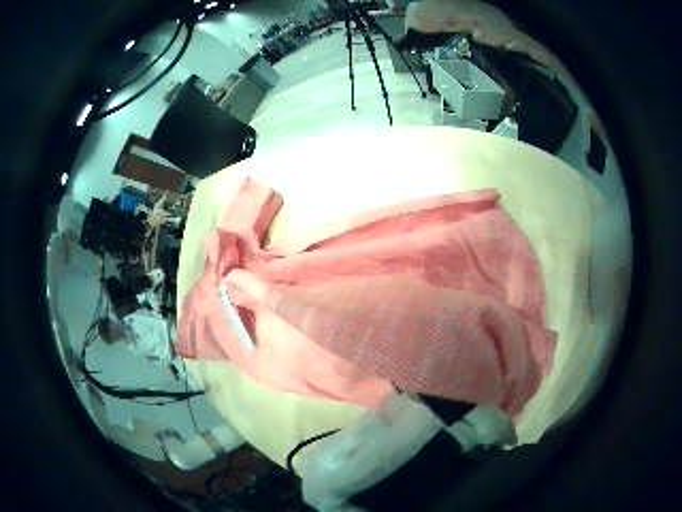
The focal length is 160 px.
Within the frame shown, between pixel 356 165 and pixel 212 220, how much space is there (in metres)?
0.388

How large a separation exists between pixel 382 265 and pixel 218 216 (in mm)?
398

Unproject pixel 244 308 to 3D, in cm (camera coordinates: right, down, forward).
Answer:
(-14.0, 8.6, 21.5)

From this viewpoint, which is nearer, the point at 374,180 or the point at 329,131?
the point at 374,180

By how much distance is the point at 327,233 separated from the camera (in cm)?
17.4

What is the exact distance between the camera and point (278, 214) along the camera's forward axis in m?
0.241

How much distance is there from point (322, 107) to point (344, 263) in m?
1.897

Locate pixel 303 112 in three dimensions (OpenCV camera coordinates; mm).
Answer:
(-368, -1571, 1426)

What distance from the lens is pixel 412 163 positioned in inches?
6.39

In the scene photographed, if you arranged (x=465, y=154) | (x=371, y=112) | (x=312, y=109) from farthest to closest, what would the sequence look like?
1. (x=312, y=109)
2. (x=371, y=112)
3. (x=465, y=154)

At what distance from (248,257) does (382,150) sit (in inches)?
9.86

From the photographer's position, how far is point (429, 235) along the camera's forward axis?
13.2 cm

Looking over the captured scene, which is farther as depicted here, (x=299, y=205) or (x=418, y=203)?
(x=299, y=205)

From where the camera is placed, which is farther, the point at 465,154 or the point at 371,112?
the point at 371,112

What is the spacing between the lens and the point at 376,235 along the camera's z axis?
164 mm

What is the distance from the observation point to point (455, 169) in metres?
0.140

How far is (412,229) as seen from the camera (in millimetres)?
148

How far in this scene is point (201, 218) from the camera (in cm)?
39.2

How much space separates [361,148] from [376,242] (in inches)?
5.46

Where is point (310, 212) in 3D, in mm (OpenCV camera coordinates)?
(-36, -53, 214)

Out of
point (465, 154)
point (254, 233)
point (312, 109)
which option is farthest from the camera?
point (312, 109)

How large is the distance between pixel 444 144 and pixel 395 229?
0.129 m

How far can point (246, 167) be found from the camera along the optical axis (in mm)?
316
